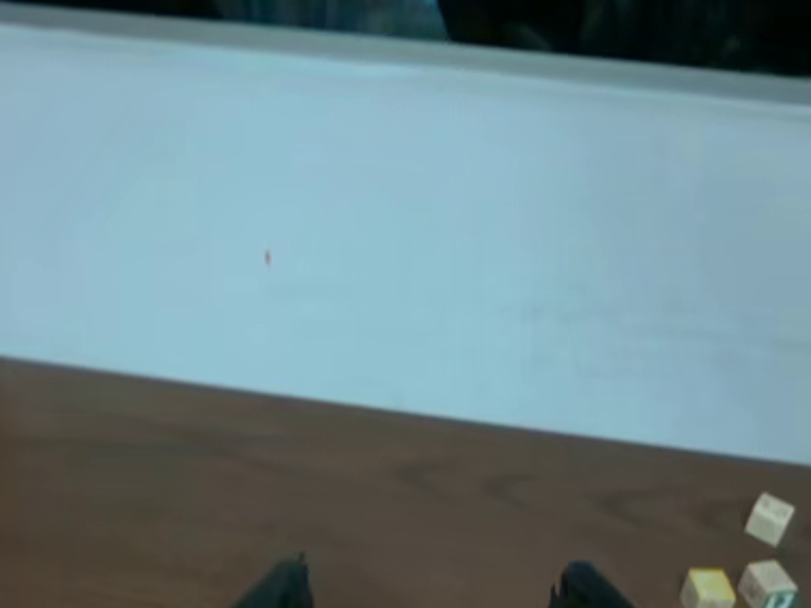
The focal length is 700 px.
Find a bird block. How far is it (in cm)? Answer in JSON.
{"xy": [710, 598], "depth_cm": 54.8}
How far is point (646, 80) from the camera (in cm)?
59.9
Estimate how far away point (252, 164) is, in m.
0.659
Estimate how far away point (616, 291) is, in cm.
67.8
